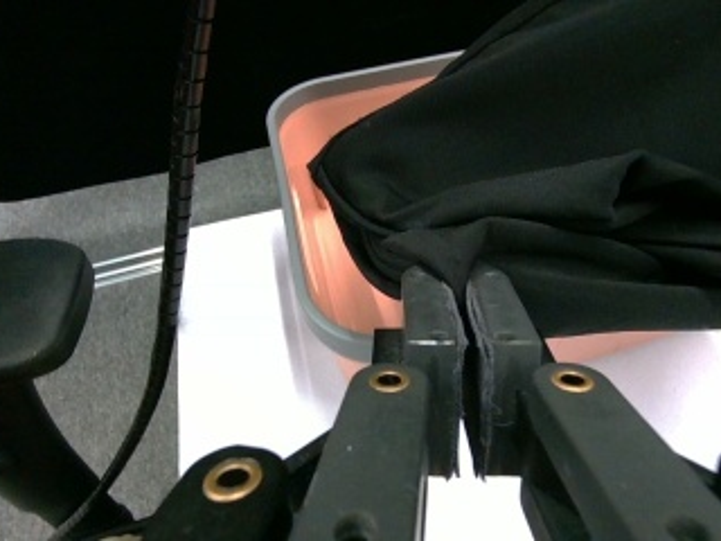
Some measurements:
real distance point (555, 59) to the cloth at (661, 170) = 1.7 inches
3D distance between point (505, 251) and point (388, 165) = 1.8 inches
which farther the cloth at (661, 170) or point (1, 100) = point (1, 100)
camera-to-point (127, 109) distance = 46.6 inches
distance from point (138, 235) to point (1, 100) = 15.7 inches
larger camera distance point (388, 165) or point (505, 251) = point (388, 165)
